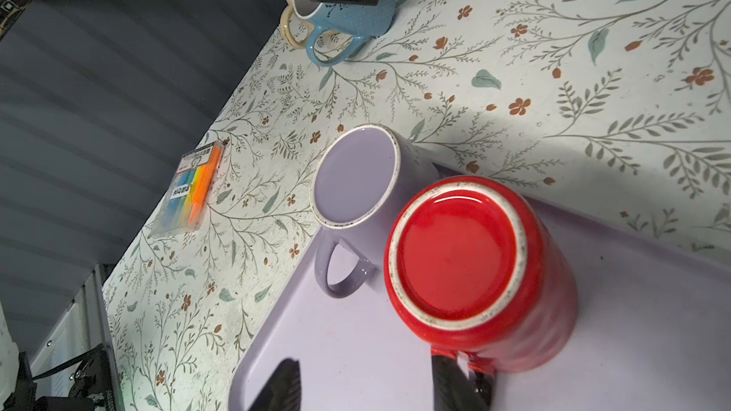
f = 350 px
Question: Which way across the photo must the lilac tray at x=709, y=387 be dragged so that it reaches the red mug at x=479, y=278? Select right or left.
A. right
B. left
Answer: B

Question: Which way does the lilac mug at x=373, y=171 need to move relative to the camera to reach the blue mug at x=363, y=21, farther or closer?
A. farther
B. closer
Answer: A

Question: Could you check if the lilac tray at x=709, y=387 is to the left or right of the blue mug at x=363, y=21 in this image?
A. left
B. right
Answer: B

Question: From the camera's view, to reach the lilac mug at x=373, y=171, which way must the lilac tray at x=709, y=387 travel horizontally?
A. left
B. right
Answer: A

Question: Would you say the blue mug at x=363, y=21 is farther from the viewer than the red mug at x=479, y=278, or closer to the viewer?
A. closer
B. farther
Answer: B

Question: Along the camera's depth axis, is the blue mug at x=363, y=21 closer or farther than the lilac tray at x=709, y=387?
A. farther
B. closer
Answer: A

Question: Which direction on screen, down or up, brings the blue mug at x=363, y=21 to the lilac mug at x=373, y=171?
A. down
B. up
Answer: A

